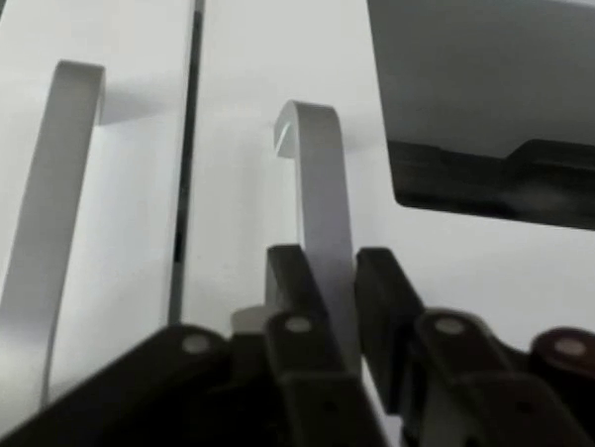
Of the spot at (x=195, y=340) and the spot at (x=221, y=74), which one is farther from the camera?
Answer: the spot at (x=221, y=74)
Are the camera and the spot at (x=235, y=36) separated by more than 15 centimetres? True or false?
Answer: true
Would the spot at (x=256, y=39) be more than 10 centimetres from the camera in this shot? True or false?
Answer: true
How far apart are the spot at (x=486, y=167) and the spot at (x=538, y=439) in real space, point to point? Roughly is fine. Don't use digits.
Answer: forty-one centimetres
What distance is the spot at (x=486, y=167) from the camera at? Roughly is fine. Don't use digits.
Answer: forty-nine centimetres
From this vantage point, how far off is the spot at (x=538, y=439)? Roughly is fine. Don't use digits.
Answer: ten centimetres
